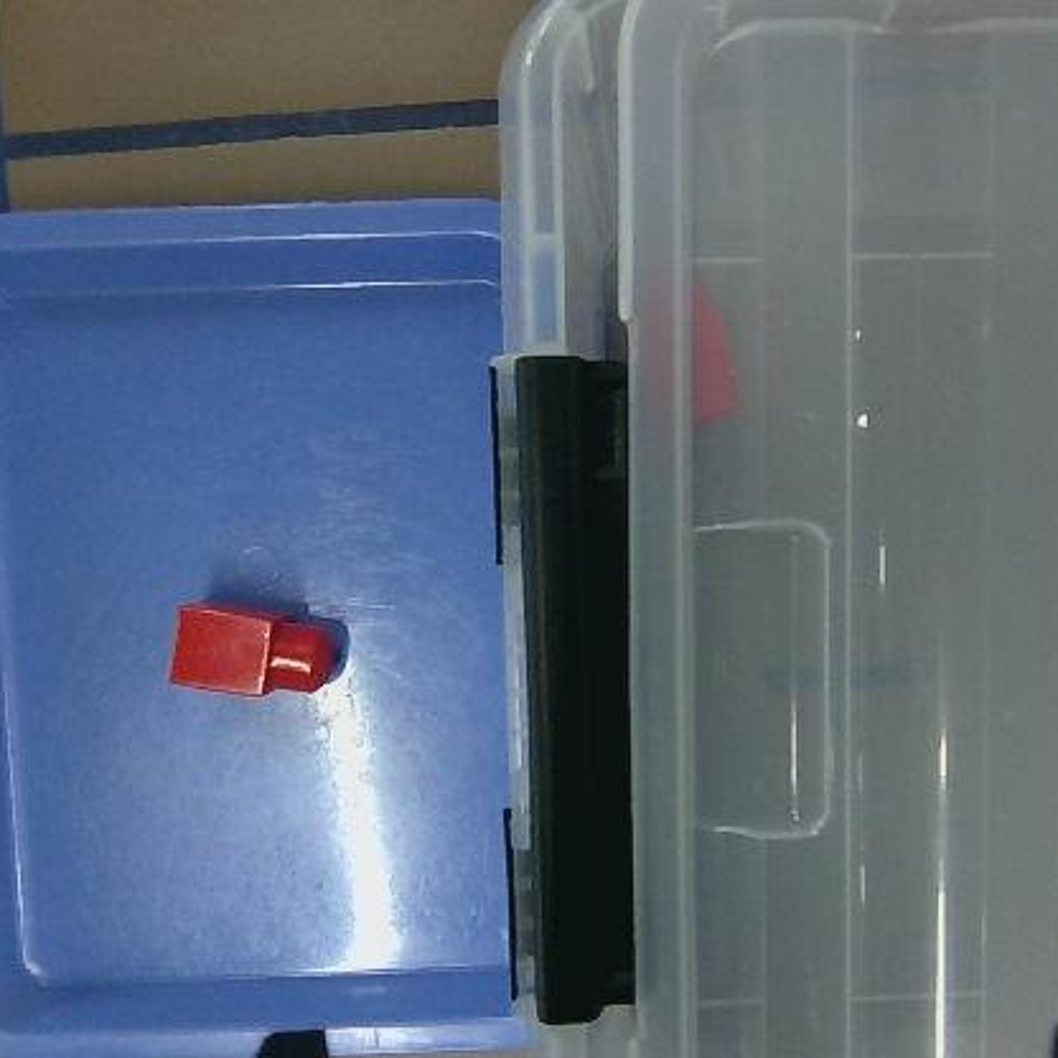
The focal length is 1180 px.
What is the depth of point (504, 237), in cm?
31.6
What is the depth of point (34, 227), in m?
0.448
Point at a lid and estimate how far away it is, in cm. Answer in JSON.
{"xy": [156, 413], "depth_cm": 47.6}
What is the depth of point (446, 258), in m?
0.462
